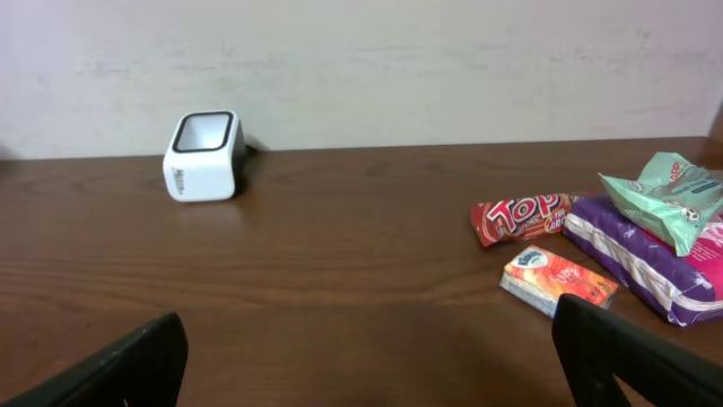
1. Sliding the small orange packet at (x=540, y=276) away from the mint-green packet at (x=669, y=201)? Push it left or right, as the camera sees it?
left
2. When shrinking the frame from the left edge only, which survives the crop longest, the small orange packet at (x=540, y=276) or the mint-green packet at (x=669, y=201)?
the mint-green packet
3. Scrolling through this picture from its lower end, which of the small orange packet at (x=540, y=276) or the mint-green packet at (x=669, y=201) do you come across first?
the small orange packet
4. Suppose the image is rotated 180 degrees. Which of the small orange packet at (x=540, y=276) or the mint-green packet at (x=669, y=201) would end up nearer the bottom edge?
the mint-green packet
